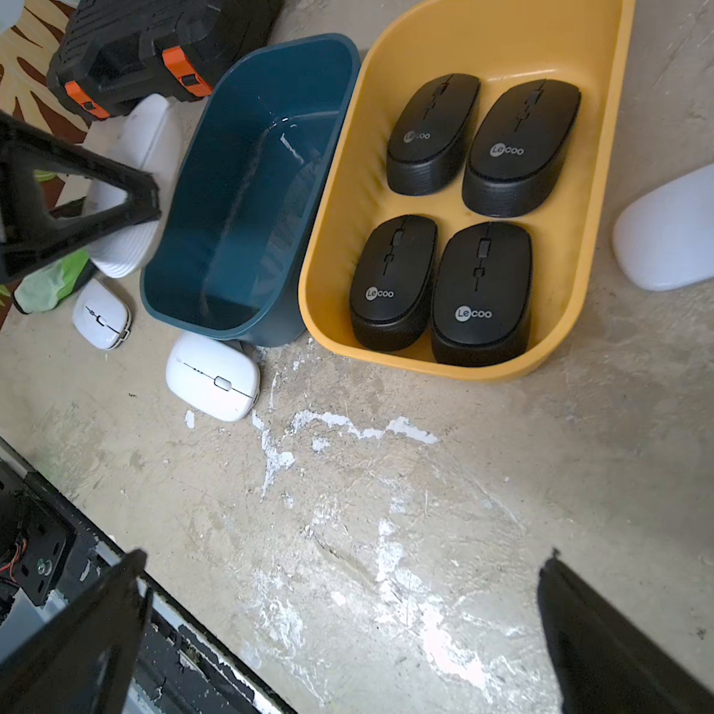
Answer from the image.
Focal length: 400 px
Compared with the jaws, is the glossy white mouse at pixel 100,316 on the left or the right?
left

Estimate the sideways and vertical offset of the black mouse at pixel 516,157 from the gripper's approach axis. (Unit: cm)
11.3cm to the right and 7.9cm up

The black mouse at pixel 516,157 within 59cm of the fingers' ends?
yes

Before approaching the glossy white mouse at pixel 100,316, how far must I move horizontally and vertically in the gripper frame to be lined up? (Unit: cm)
26.4cm to the left and 7.6cm down

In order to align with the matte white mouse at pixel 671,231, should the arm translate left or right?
right

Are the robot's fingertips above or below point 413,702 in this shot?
above

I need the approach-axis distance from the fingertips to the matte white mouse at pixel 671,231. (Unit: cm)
about 15.9cm

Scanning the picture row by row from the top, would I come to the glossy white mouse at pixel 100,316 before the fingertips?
yes

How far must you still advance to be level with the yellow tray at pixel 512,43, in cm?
about 28.4cm

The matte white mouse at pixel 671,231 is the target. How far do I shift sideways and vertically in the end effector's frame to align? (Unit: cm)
18.0cm to the right and 4.7cm up

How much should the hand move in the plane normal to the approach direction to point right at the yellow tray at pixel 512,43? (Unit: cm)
12.4cm to the right and 14.6cm up

